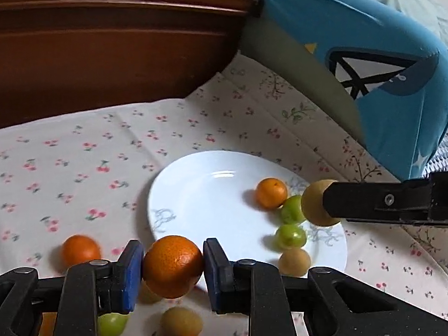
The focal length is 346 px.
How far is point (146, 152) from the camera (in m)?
0.39
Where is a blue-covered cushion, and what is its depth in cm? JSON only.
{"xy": [369, 62], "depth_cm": 33.0}
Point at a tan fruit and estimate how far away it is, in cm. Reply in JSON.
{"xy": [293, 261], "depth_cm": 27.8}
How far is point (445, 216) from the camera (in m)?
0.10
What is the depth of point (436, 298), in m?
0.28
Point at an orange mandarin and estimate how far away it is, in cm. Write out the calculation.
Position in the image: (173, 265)
Edges: (153, 293), (190, 240)
Apparent span = √((190 − 153)² + (293 − 240)²) = 65 px
Actual span ≈ 2.7 cm
Distance = focal length × actual span / apparent span = 346 × 2.7 / 65 = 14.4 cm
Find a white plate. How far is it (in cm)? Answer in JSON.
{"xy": [197, 196], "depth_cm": 35.0}
